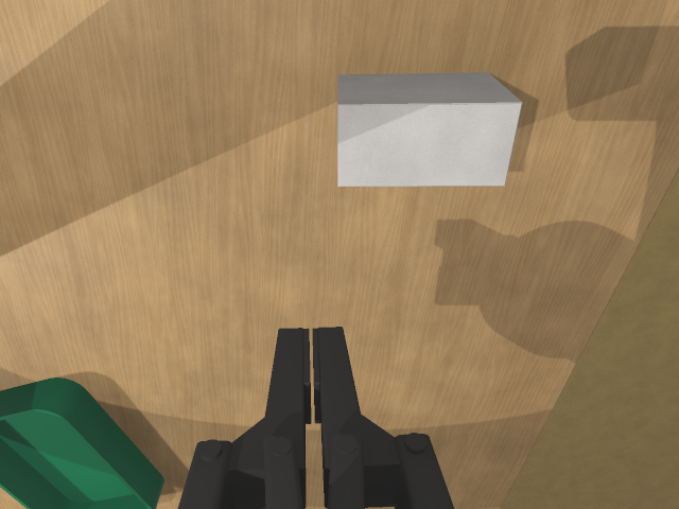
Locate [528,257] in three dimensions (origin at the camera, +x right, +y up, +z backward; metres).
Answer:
(0.128, -0.002, -0.333)

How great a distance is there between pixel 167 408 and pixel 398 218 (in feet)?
0.885

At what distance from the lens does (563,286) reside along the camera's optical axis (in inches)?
13.65

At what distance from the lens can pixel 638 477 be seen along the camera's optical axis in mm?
1938

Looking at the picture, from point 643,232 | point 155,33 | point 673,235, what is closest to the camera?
point 155,33

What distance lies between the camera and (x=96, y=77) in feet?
0.870

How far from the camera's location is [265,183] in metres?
0.302

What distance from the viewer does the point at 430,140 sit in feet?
0.742

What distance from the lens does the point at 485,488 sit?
1.585ft

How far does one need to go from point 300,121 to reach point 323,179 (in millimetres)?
39

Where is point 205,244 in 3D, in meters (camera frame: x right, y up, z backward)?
(-0.092, 0.007, -0.326)

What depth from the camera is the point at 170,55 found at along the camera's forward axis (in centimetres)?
25.9

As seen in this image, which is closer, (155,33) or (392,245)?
(155,33)

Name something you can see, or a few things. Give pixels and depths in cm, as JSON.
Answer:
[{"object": "tray", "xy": [53, 451], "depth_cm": 44.9}, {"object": "block", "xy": [424, 129], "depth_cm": 22.3}]

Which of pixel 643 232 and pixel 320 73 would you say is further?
pixel 643 232

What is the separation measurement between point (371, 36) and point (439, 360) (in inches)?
9.70

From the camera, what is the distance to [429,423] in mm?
429

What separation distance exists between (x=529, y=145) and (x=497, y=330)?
0.145 m
